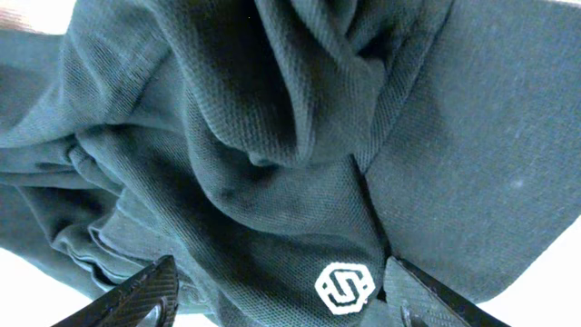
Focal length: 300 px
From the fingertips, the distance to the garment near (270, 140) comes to 0.04 m.
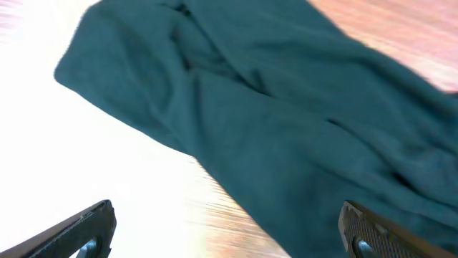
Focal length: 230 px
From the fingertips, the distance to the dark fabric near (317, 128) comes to 0.20 m.
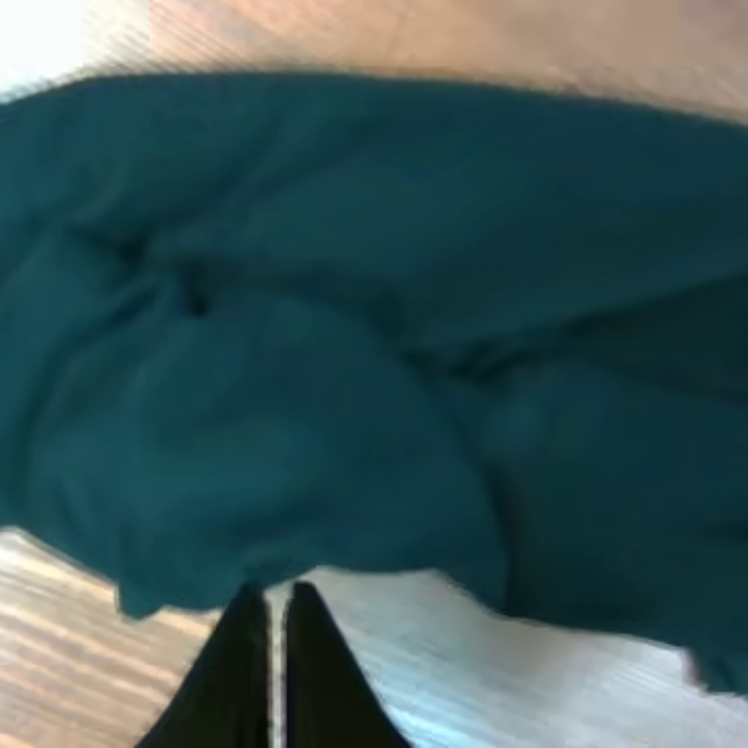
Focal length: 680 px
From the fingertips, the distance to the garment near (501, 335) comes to 0.18 m.
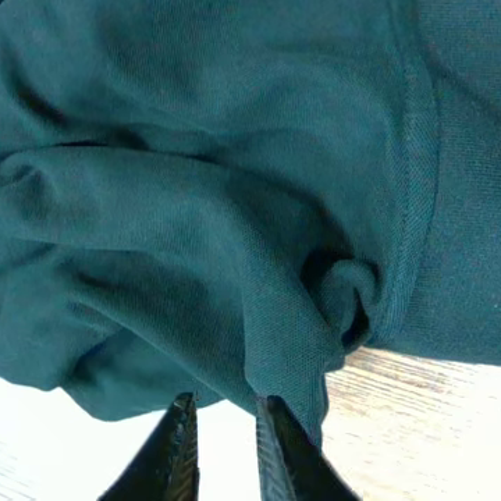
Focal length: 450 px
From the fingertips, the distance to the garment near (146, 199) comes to 0.12 m.
